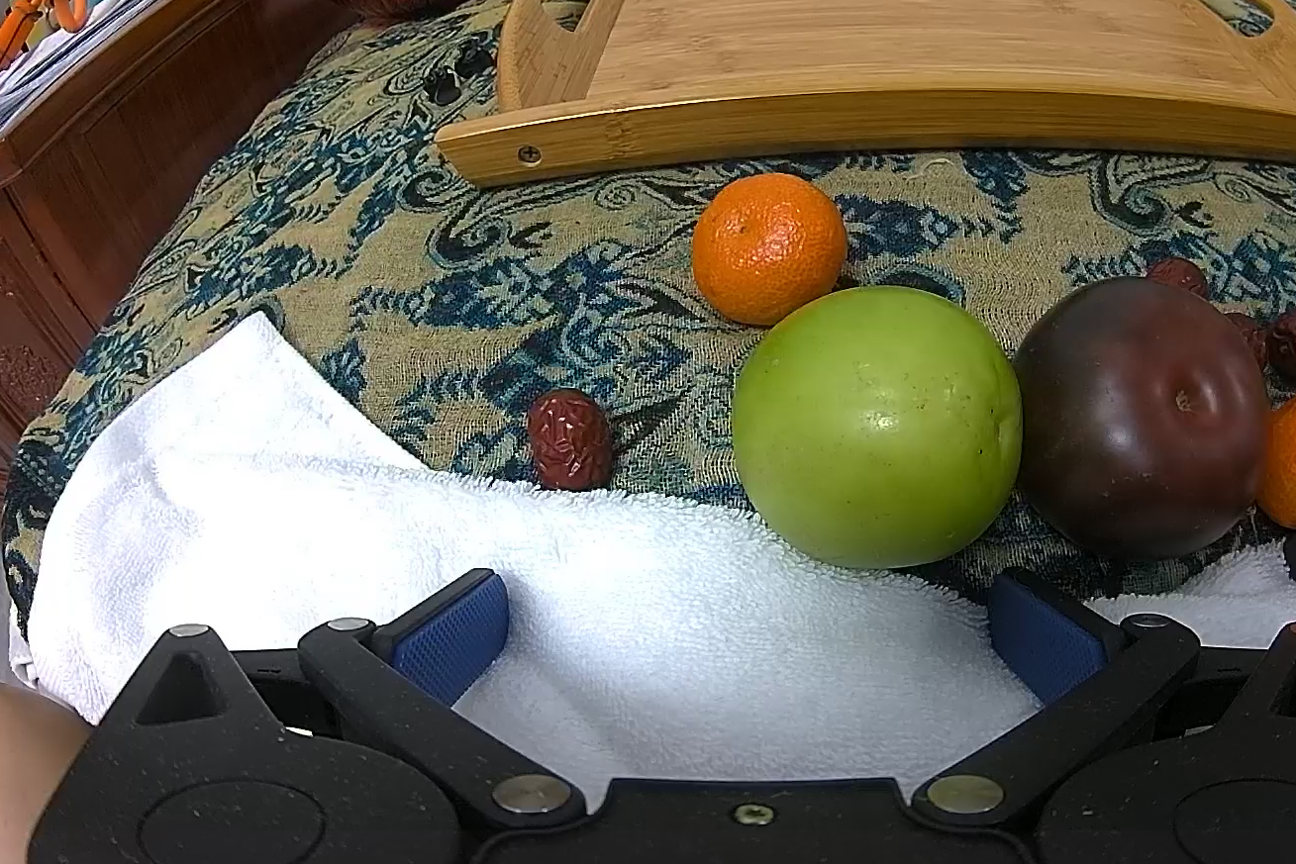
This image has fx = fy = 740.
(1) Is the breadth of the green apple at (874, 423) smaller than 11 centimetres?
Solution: Yes.
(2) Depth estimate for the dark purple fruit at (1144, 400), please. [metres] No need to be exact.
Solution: 0.13 metres.
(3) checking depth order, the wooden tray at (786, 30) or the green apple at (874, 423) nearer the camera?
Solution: The green apple.
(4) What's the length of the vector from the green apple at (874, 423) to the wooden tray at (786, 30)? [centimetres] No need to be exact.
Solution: 23 centimetres.
